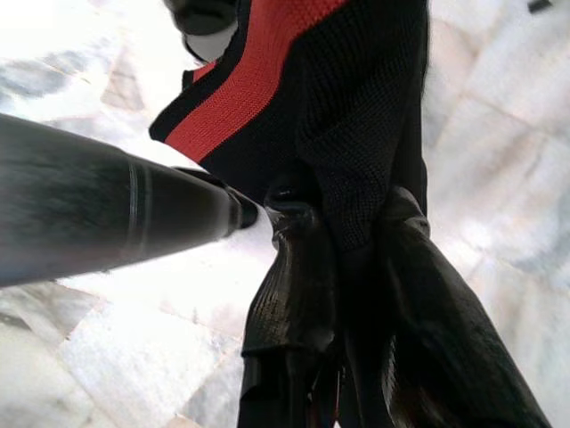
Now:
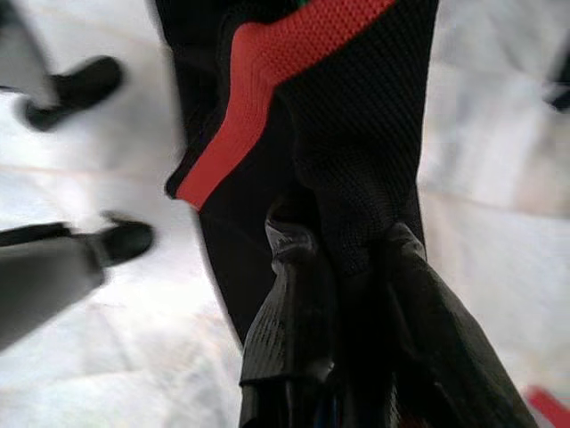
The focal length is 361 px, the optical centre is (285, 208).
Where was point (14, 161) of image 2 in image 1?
hidden
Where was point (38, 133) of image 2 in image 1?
hidden
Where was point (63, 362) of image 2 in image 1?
[148, 292]
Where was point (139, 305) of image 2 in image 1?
[223, 270]
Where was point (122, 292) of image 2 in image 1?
[214, 253]
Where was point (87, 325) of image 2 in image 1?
[177, 270]
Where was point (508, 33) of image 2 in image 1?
out of view
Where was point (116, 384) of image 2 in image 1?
[180, 329]
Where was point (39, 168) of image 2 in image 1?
hidden
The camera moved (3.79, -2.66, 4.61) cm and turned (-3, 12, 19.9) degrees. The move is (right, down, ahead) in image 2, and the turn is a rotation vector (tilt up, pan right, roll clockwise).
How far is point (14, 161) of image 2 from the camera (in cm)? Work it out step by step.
Same point in image 1: hidden, so can't triangulate
Depth ≈ 61.9 cm
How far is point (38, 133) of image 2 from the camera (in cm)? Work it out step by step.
Same point in image 1: hidden, so can't triangulate
Depth ≈ 62.4 cm
